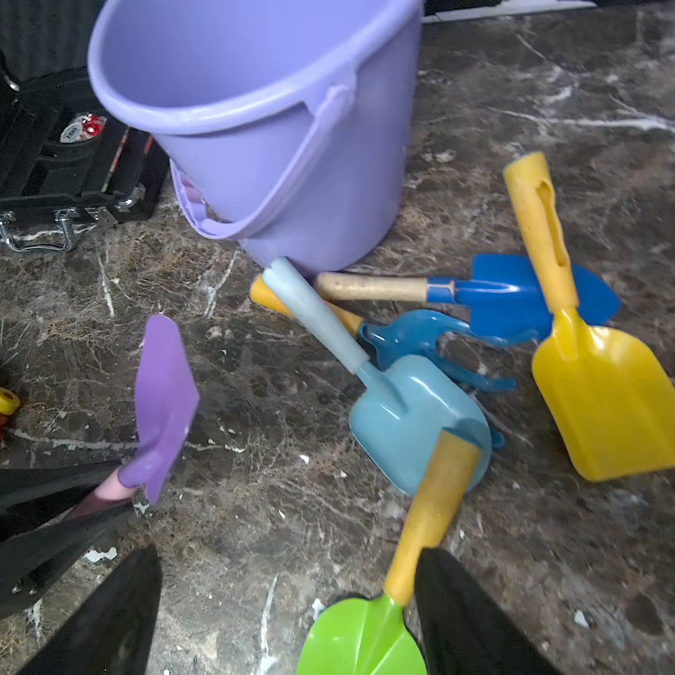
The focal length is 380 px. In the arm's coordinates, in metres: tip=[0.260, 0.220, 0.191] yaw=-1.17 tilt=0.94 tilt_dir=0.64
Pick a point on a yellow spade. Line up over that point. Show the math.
Yellow spade: at (623, 418)
Spot straight below the gripper: (369, 546)
Error right in the image ≈ 0.162 m
Error up in the image ≈ 0.069 m
Image right, in the arm's axes = (cos(yaw), sin(yaw)) = (cos(-1.17), sin(-1.17)) = (0.390, -0.921)
Image up, in the arm's axes = (-sin(yaw), cos(yaw)) = (0.921, 0.390)
Move = error right × image right + error up × image up = 0.162 × (0.390, -0.921) + 0.069 × (0.921, 0.390) = (0.127, -0.122) m
New position = tip + move = (0.260, 0.220) + (0.127, -0.122) = (0.387, 0.098) m
Length of the move = √(0.127² + (-0.122)²) = 0.176 m
Lined up before moving (within 0.02 m)? 0.176 ≥ 0.02, so no
